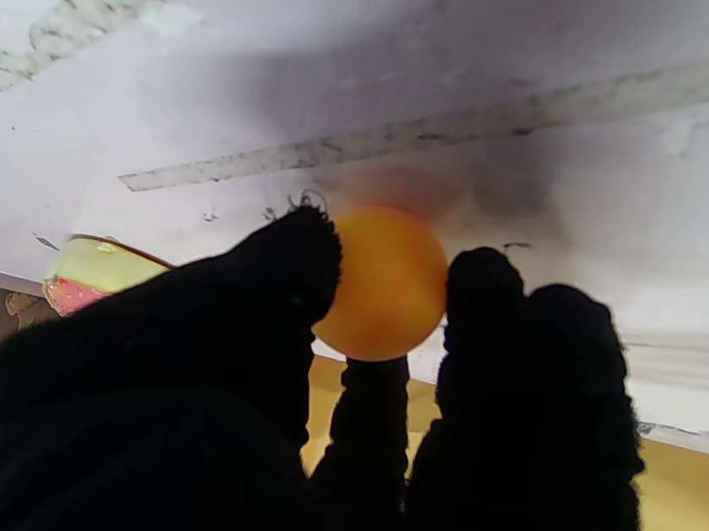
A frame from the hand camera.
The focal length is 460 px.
- What's the distance from my viewpoint to the ball at x=383, y=283?
- 11.1 cm
- How far from the camera would you say pixel x=115, y=276 is?
- 20.5 cm
- Any idea how far pixel x=695, y=387 is from the ball at x=383, y=283?
- 16.1 cm
- Checking: how far is pixel x=658, y=429 from my camera right now?
- 27.0 cm
